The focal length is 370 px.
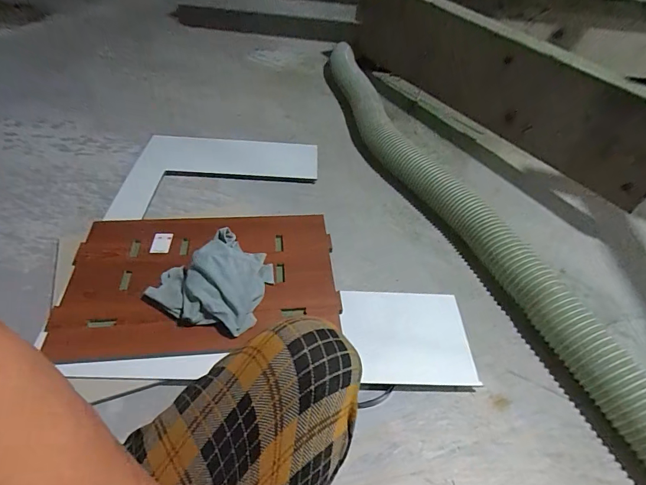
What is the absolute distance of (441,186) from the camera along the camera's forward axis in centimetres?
108.1

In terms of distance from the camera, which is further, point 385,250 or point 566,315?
point 385,250

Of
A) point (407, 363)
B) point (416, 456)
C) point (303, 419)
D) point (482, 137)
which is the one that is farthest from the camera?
point (482, 137)

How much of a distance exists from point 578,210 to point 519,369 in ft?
1.758

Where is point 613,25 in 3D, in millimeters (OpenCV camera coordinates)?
(926, -694, 1199)

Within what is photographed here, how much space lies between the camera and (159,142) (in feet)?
3.433

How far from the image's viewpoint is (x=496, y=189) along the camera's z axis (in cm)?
105.5

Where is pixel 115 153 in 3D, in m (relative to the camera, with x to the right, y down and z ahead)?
(-0.566, -0.244, 1.010)

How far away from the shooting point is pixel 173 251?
820 millimetres

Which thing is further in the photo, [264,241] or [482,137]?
[482,137]

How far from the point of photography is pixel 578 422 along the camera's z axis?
68.9 cm

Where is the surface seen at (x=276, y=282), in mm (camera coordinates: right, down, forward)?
(-100, 85, 806)

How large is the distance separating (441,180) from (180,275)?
75.7cm

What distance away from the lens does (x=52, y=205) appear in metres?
0.889

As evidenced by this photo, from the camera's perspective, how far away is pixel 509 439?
667 mm

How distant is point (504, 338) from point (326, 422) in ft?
2.007

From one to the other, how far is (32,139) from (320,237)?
840 millimetres

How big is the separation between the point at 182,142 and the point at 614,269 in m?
1.142

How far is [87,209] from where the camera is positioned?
88.6cm

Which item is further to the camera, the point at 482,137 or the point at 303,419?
the point at 482,137

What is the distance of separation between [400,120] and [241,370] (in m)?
1.114

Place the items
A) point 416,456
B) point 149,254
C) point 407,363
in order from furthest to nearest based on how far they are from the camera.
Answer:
point 149,254
point 407,363
point 416,456

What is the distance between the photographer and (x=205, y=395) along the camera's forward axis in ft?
1.043
